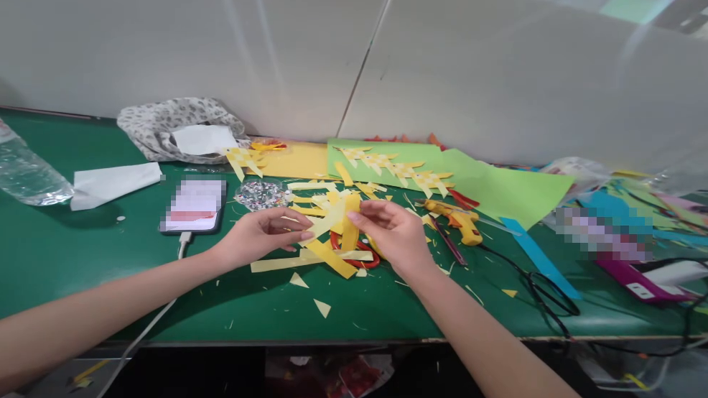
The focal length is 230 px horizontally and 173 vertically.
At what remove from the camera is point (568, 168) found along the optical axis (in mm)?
578

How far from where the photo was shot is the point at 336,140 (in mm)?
620

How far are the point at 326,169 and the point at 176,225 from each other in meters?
0.332

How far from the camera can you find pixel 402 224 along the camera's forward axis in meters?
0.267

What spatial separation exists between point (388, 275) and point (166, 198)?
0.376m

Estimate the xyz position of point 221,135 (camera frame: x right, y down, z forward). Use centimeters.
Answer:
(-28.9, -18.5, 45.7)

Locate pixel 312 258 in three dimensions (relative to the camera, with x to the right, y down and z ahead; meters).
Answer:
(-0.058, 0.110, 0.306)

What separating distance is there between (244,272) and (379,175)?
0.397 meters

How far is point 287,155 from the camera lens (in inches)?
20.97

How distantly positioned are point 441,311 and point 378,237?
0.366ft

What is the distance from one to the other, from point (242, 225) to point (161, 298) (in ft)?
0.392

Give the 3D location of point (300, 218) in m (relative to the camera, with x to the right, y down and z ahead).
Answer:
(-0.064, 0.031, 0.264)

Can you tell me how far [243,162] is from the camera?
1.386 ft

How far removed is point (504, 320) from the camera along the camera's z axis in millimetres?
335

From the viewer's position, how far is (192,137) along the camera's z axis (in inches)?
15.71

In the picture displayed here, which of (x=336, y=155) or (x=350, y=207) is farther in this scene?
(x=336, y=155)

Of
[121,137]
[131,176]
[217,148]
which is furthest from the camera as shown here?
[121,137]

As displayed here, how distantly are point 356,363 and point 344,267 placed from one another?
2.620ft

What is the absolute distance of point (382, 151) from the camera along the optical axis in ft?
2.068

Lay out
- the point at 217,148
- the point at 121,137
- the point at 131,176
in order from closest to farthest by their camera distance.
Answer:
the point at 131,176
the point at 217,148
the point at 121,137

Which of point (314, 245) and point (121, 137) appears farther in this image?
point (121, 137)

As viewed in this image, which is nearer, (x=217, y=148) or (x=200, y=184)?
(x=200, y=184)

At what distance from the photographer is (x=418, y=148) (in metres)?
0.668
